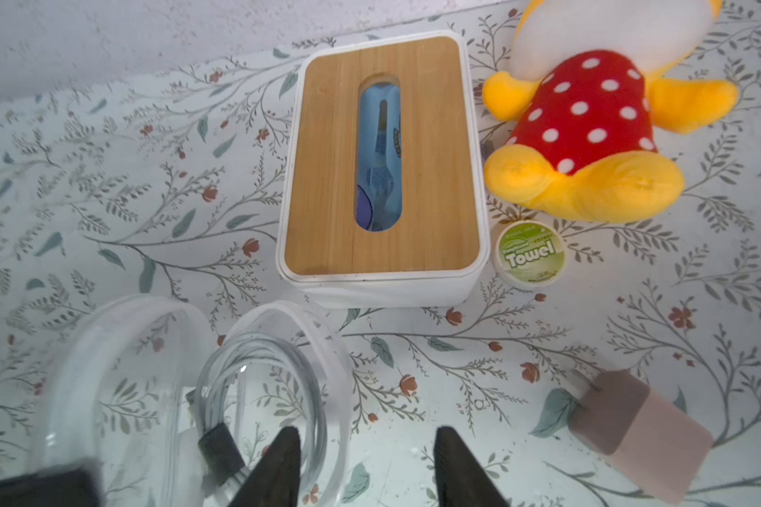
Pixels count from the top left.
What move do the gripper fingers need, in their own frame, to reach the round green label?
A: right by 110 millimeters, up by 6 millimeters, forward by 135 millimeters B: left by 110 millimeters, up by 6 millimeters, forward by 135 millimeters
A

